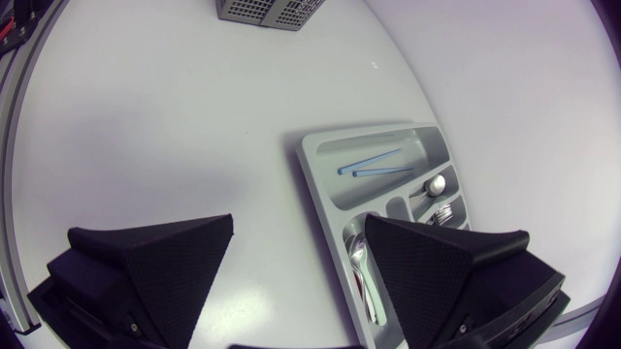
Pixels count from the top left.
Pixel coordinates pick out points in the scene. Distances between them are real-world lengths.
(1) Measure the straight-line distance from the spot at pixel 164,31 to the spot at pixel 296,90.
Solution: It's about 0.190 m.
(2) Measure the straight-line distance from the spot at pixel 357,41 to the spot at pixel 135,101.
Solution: It's about 0.471 m.
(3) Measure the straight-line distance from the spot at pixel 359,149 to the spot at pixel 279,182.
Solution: It's about 0.137 m.
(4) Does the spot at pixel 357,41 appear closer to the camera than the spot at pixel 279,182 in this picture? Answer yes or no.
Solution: No
